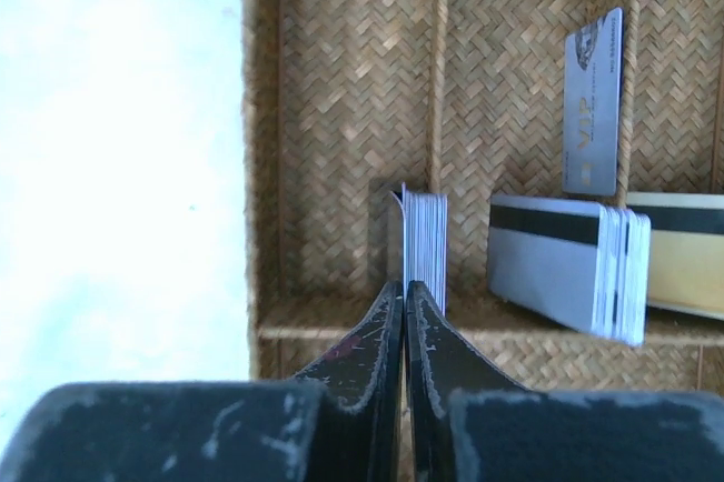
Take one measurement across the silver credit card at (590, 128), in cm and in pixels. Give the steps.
Physical span ~ 8.4 cm
Opposite edges: (589, 193), (594, 22)
Span in pixels = sqrt((594 - 589)**2 + (193 - 22)**2) = 171 px
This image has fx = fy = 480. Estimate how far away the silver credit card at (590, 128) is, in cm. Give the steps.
Distance from the camera = focal length * physical span / span in pixels = 480 * 8.4 / 171 = 23.6 cm
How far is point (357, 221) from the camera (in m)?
0.27
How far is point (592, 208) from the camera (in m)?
0.20
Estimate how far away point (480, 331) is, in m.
0.22
